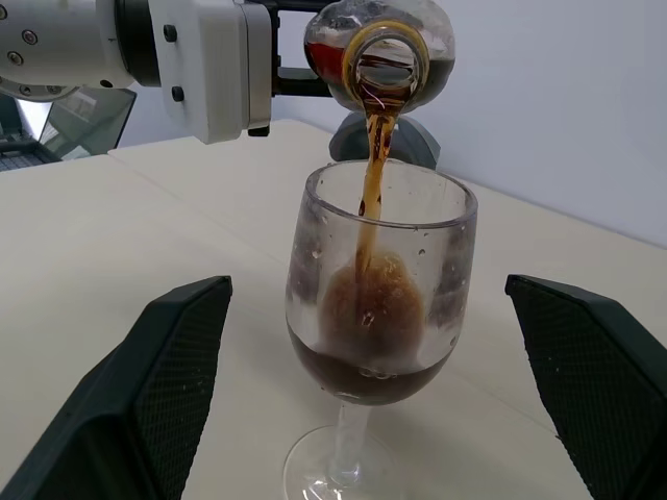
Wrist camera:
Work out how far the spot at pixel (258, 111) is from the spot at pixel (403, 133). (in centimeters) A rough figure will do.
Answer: 41 centimeters
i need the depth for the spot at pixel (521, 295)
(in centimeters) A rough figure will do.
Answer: 10 centimeters
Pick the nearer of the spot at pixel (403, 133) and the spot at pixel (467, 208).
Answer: The spot at pixel (467, 208)
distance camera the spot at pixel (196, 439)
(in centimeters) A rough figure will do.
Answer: 8 centimeters
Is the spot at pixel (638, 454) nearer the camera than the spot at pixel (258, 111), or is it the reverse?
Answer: The spot at pixel (638, 454)
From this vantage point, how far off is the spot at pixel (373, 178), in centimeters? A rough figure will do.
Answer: 16 centimeters
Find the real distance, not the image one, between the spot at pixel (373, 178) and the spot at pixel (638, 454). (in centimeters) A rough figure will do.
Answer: 12 centimeters
